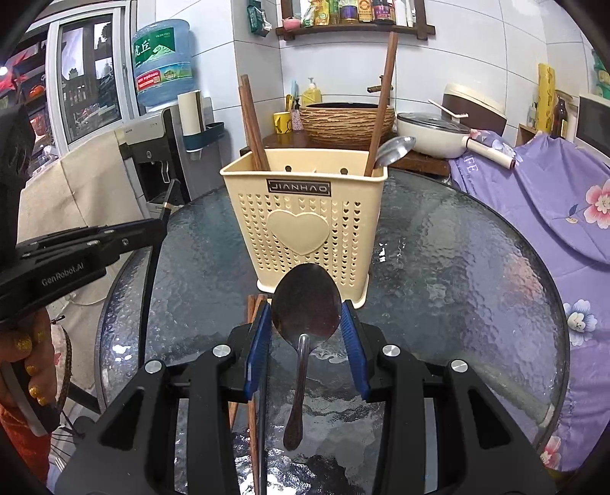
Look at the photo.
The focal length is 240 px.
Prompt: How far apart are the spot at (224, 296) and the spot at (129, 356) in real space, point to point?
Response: 15.7 cm

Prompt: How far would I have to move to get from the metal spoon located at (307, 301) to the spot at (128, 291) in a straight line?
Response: 33.7 cm

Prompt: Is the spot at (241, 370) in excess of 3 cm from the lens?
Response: Yes

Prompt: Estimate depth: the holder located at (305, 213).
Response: 19.3 cm

